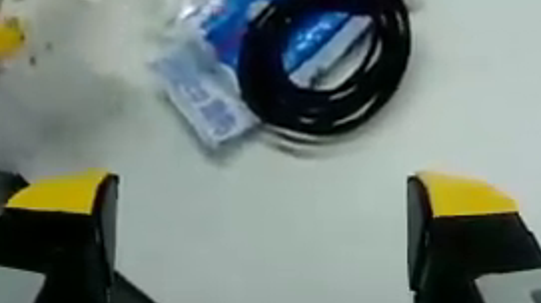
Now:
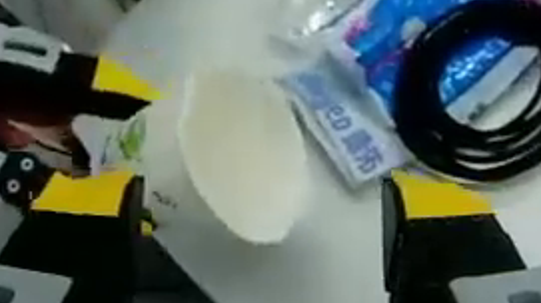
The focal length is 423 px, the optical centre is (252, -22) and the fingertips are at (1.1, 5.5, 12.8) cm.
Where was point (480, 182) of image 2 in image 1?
[318, 136]
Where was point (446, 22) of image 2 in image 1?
[283, 1]
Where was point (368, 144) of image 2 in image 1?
[223, 111]
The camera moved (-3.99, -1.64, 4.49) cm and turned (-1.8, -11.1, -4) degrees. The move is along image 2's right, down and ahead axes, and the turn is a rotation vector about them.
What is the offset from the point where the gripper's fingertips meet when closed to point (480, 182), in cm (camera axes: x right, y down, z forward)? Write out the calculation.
Same point in image 1: (318, 136)
Lens distortion: too large to triangulate
Estimated depth ≈ 17.6 cm
Right of the camera ≈ 11.7 cm
Down from the camera ≈ 10.5 cm
From the fingertips = (right, down, depth) - fingertips = (11.7, 10.5, 17.6) - (1.1, 5.5, 12.8) = (10.6, 5.0, 4.8) cm
Would the fingertips close on that exact spot? no
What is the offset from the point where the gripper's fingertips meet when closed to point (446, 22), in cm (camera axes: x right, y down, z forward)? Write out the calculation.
Same point in image 1: (283, 1)
Lens distortion: too large to triangulate
Estimated depth ≈ 23.4 cm
Right of the camera ≈ 11.6 cm
Down from the camera ≈ 2.7 cm
From the fingertips = (right, down, depth) - fingertips = (11.6, 2.7, 23.4) - (1.1, 5.5, 12.8) = (10.5, -2.8, 10.6) cm
Would the fingertips close on that exact spot? no
